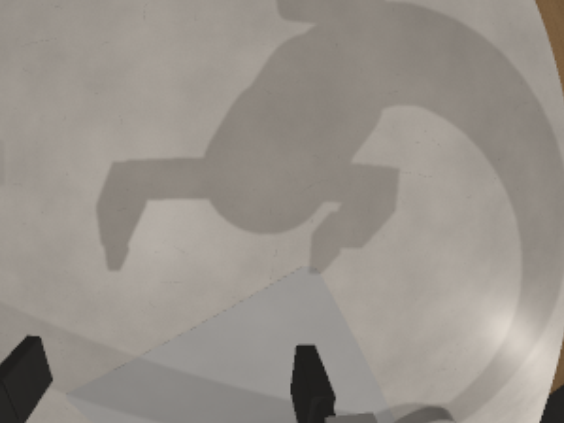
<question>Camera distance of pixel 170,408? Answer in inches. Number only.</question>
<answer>8.4</answer>
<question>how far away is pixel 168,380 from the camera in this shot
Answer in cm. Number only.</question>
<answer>20.7</answer>
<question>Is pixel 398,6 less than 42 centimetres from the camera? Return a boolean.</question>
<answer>true</answer>
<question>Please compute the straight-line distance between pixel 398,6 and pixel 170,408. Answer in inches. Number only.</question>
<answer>12.4</answer>
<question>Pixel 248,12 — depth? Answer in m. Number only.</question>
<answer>0.160</answer>
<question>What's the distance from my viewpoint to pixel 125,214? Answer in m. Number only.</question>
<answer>0.176</answer>
